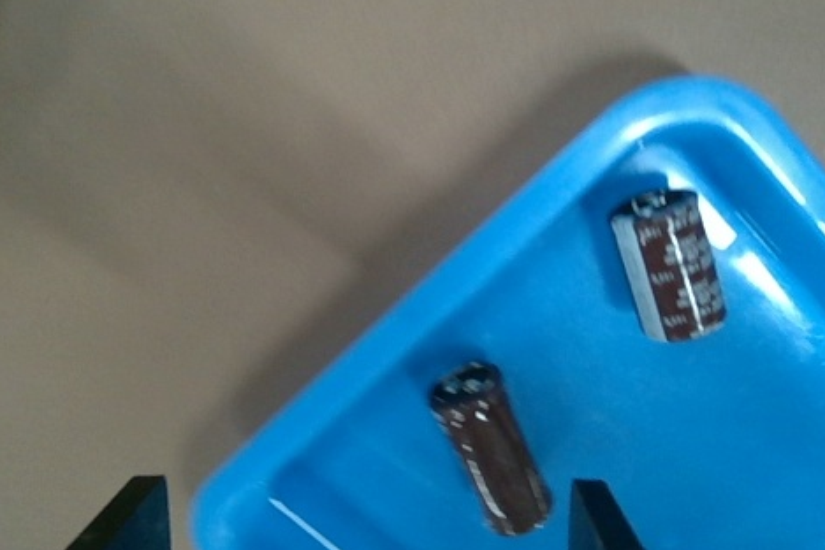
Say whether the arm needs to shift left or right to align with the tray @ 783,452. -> right
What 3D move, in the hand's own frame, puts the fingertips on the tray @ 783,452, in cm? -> right by 16.1, then down by 2.6, then forward by 10.9
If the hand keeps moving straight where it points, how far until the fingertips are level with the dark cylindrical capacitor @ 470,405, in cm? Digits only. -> 7.9
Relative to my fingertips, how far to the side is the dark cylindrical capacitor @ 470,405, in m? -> right by 0.031
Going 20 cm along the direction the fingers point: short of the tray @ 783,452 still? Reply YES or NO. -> NO
